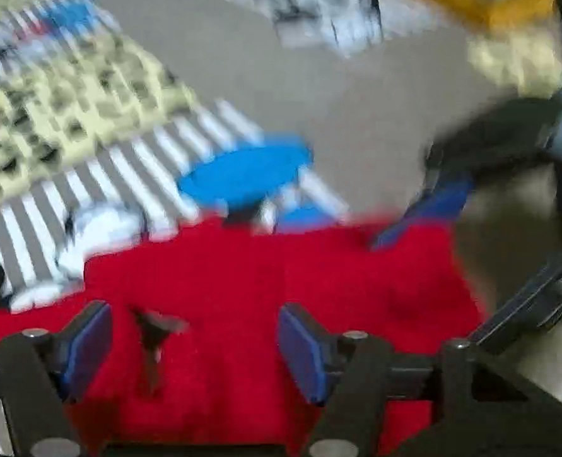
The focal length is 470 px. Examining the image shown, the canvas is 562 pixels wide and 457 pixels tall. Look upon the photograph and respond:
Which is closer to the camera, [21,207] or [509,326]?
[509,326]

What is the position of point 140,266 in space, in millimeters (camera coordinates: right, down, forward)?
(-91, 25, 298)

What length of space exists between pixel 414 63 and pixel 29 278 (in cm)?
44.1

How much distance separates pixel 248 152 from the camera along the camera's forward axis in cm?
40.8

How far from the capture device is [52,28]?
65.1cm

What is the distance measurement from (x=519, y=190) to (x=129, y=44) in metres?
0.50

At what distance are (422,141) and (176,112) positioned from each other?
0.24 metres

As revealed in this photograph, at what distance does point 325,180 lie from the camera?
381mm

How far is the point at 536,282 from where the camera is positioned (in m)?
0.15

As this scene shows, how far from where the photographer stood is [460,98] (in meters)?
0.44

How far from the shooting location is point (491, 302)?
0.30 metres

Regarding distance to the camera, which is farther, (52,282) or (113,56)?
(113,56)

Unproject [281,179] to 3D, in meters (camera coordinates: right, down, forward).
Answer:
(0.001, -0.040, 0.385)

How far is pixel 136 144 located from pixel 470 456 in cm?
41.9

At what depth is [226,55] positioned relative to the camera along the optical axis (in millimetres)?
523

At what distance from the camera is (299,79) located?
479 mm

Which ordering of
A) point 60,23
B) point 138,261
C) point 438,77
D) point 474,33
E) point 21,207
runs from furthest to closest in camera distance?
1. point 60,23
2. point 474,33
3. point 438,77
4. point 21,207
5. point 138,261

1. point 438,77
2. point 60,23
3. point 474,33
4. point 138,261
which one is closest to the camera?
point 138,261

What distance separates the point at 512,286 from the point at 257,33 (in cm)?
42.2

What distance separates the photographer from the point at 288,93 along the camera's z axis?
463 mm

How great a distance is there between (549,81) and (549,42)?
0.337 feet

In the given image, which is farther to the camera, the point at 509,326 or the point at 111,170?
the point at 111,170

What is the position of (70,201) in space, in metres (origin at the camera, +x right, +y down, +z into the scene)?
(-0.183, -0.023, 0.383)
